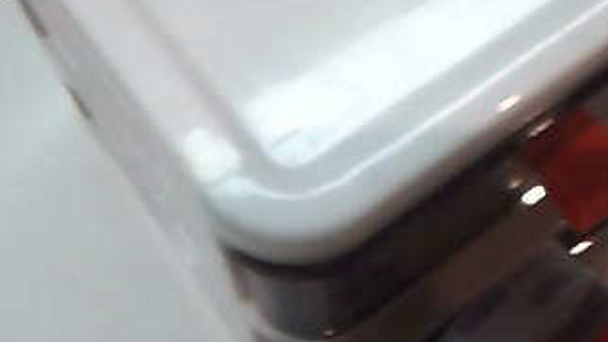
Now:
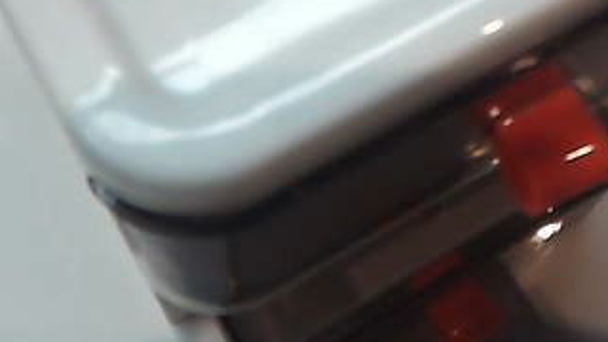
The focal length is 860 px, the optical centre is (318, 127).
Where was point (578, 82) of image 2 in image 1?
[602, 119]
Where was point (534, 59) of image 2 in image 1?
[565, 106]
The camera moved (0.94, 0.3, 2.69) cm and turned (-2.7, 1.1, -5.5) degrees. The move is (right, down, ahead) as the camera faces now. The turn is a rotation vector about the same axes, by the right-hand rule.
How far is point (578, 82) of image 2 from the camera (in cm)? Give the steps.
Match in image 1: (602, 119)
Lens distortion: small
With the camera's turn undone = (602, 119) rotated by (2.7, -1.1, 5.5) degrees = (585, 105)
Parallax in y = 105 - 82 = 23 px
Pixels from centre = 105 - 127 = -22 px
Depth = (focal length * move down - pixels from centre * move ahead) / parallax = (860 * 0.3 - (-22) * 2.69) / 23 = (258 - (-59.18)) / 23 = 317.18 / 23 = 13.8 cm
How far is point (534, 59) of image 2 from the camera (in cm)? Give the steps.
Match in image 1: (565, 106)
Lens distortion: small
With the camera's turn undone = (565, 106) rotated by (2.7, -1.1, 5.5) degrees = (550, 89)
Parallax in y = 89 - 59 = 30 px
Pixels from centre = 89 - 127 = -38 px
Depth = (focal length * move down - pixels from centre * move ahead) / parallax = (860 * 0.3 - (-38) * 2.69) / 30 = (258 - (-102.22)) / 30 = 360.22 / 30 = 12.0 cm
